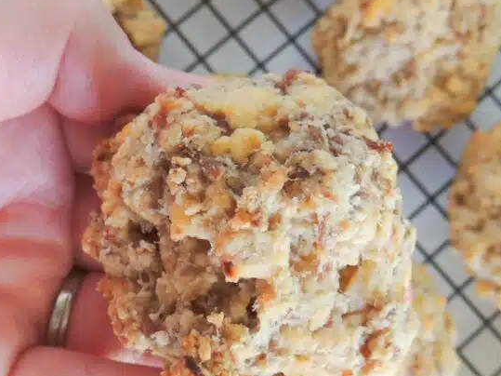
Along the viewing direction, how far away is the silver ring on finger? 0.317 m.
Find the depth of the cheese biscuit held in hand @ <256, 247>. 0.244 m.
